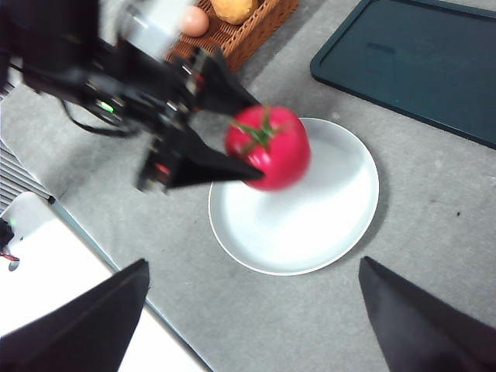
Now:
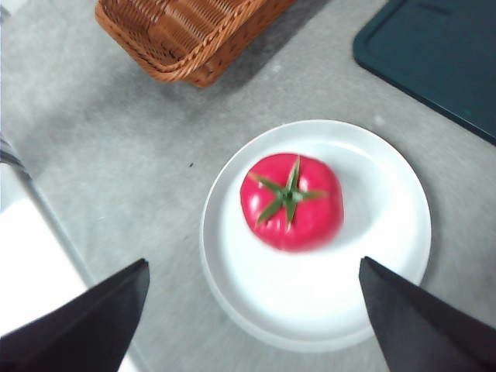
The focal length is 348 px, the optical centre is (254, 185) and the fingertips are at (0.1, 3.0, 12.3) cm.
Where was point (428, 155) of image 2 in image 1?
[373, 134]
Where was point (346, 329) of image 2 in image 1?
[328, 256]
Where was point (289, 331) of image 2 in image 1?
[286, 268]
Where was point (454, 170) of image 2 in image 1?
[392, 141]
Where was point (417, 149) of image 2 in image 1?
[364, 130]
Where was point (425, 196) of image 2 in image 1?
[372, 158]
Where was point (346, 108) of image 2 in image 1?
[310, 110]
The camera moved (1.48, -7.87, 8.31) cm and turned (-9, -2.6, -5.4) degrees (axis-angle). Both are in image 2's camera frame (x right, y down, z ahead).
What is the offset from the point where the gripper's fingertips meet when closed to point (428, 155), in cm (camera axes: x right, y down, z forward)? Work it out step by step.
Same point in image 1: (373, 134)
Lens distortion: small
With the camera's turn undone = (373, 134) rotated by (9, 2.6, 5.4) degrees = (403, 88)
Shift in y = 88 − 155 = -67 px
Pixels from centre = 88 − 185 = -97 px
Depth = (focal length × move down − pixels from centre × move ahead) ÷ shift = (348 × (-7.87) − (-97) × 8.31) ÷ (-67) = (-2738.76 − (-806.07)) ÷ (-67) = -1932.69 ÷ (-67) = 28.8 cm
Right of the camera = (x − centre x) × depth ÷ focal length = (428 − 254) × 28.8 ÷ 348 = 14.4 cm
Down from the camera = (y − centre y) × depth ÷ focal length = (155 − 185) × 28.8 ÷ 348 = -2.5 cm
From the fingertips = (right, down, depth) − fingertips = (14.4, -2.5, 28.8) − (0.1, 3.0, 12.3) = (14.3, -5.5, 16.5) cm
Is that point where the fingertips would close? no
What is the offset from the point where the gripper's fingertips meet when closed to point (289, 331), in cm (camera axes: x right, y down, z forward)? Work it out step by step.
Same point in image 1: (286, 268)
Lens distortion: small
With the camera's turn undone = (286, 268) rotated by (9, 2.6, 5.4) degrees = (296, 215)
Shift in y = 215 − 331 = -116 px
Pixels from centre = 215 − 185 = 30 px
Depth = (focal length × move down − pixels from centre × move ahead) ÷ shift = (348 × (-7.87) − 30 × 8.31) ÷ (-116) = (-2738.76 − 249.3) ÷ (-116) = -2988.06 ÷ (-116) = 25.8 cm
Right of the camera = (x − centre x) × depth ÷ focal length = (289 − 254) × 25.8 ÷ 348 = 2.6 cm
Down from the camera = (y − centre y) × depth ÷ focal length = (331 − 185) × 25.8 ÷ 348 = 10.8 cm
From the fingertips = (right, down, depth) − fingertips = (2.6, 10.8, 25.8) − (0.1, 3.0, 12.3) = (2.5, 7.8, 13.5) cm
Is that point where the fingertips would close? no
